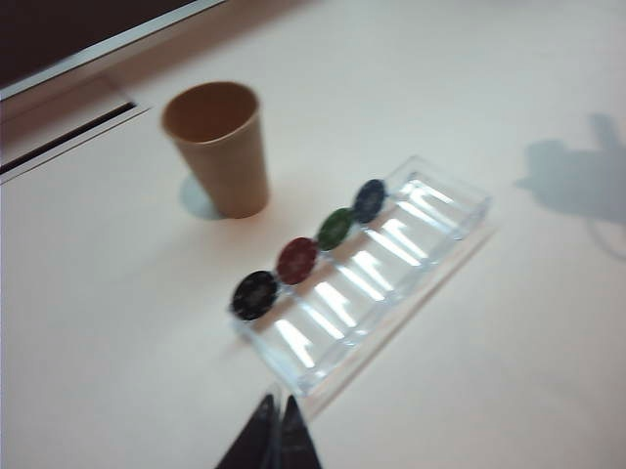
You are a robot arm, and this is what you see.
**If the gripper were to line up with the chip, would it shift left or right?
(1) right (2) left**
(2)

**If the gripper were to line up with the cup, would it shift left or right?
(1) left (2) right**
(1)

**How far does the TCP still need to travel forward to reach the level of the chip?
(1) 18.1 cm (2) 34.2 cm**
(1)

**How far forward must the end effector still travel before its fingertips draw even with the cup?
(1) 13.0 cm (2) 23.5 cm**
(2)

